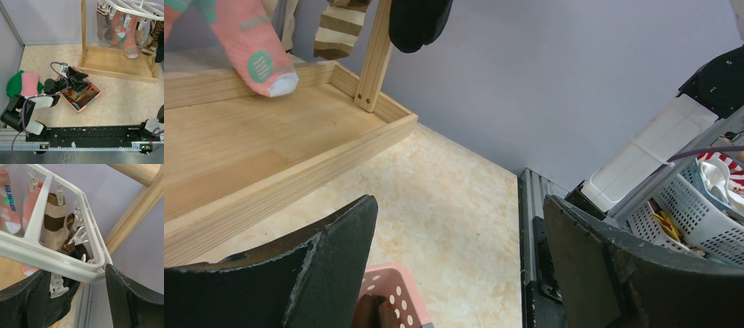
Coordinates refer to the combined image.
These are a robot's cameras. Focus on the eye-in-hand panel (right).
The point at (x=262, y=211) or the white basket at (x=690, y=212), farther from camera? the white basket at (x=690, y=212)
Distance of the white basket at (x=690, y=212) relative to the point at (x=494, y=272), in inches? 21.7 in
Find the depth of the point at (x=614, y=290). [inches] 3.1 in
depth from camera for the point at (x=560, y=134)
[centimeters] 77.2 cm
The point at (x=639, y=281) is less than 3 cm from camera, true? no
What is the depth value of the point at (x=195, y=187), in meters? 0.335 m
